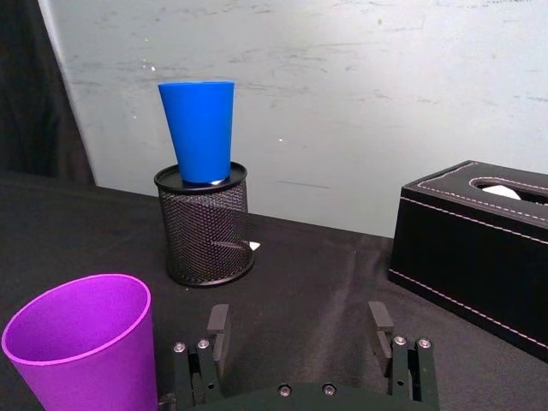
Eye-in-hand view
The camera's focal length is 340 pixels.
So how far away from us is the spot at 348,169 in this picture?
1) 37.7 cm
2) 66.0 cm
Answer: 2)
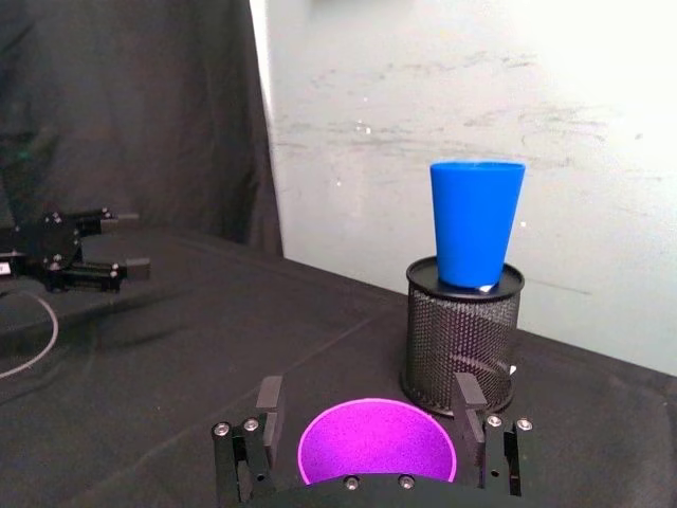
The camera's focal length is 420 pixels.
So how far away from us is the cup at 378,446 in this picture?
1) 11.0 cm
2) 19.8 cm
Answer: 2)
